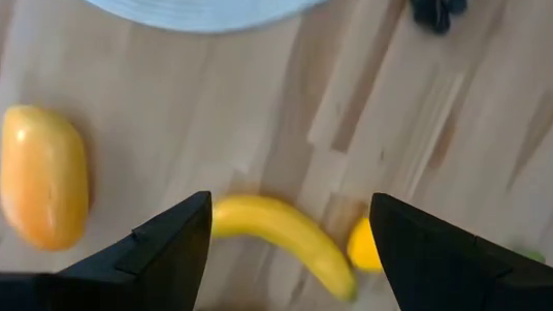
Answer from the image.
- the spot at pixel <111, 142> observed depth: 290 mm.
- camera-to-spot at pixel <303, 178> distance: 333 mm.
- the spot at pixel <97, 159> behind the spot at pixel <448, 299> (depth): 220 mm.
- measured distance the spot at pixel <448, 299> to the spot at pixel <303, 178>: 262 mm.
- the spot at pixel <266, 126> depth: 314 mm.
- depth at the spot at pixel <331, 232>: 352 mm.
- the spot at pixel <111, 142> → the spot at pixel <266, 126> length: 139 mm.
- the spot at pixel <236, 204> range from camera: 301 mm.
